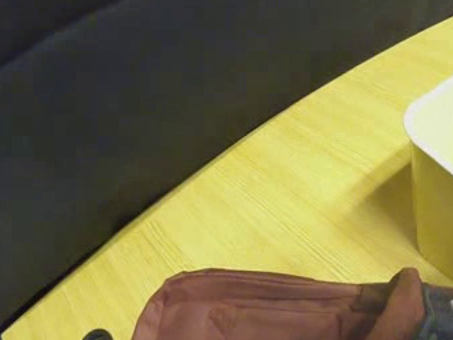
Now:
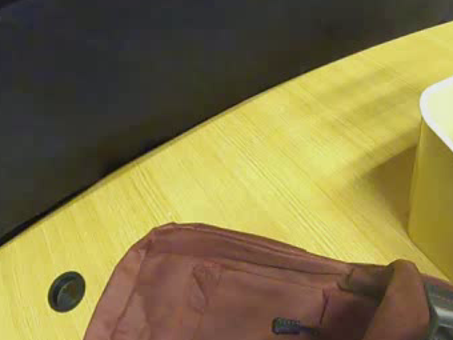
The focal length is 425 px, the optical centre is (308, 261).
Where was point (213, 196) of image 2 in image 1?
[223, 239]
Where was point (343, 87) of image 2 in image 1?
[332, 112]
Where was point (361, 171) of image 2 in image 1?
[364, 194]
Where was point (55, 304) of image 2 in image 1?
out of view
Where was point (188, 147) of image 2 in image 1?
[192, 192]
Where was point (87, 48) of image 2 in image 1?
[73, 111]
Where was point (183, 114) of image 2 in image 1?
[181, 160]
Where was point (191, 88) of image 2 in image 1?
[183, 135]
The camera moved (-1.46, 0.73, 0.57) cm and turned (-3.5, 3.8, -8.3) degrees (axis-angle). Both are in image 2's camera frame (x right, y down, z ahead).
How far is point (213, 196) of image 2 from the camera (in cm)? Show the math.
Same point in image 1: (223, 239)
Lens distortion: too large to triangulate
Depth by eye: about 48.5 cm
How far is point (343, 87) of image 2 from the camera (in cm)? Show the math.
Same point in image 1: (332, 112)
Lens distortion: too large to triangulate
Depth by eye: about 56.4 cm
